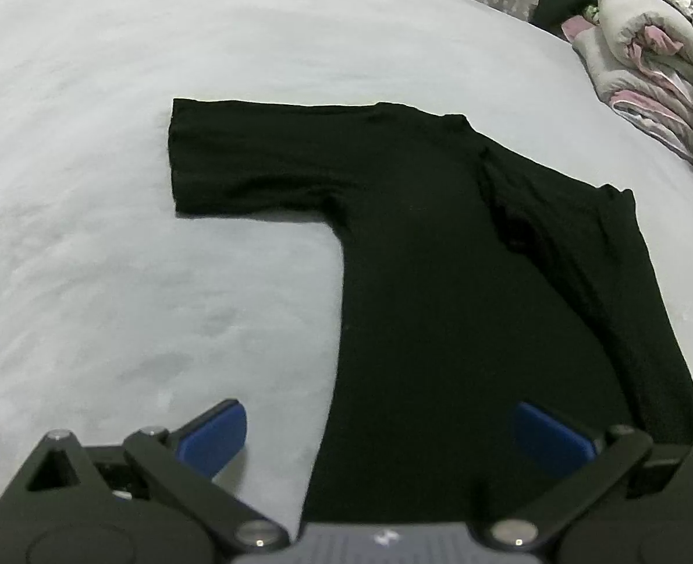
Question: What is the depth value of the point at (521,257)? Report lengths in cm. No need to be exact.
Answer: 29 cm.

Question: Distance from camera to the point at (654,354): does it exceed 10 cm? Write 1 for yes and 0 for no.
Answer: 1

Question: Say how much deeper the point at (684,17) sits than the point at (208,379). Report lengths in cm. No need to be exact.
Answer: 41 cm.

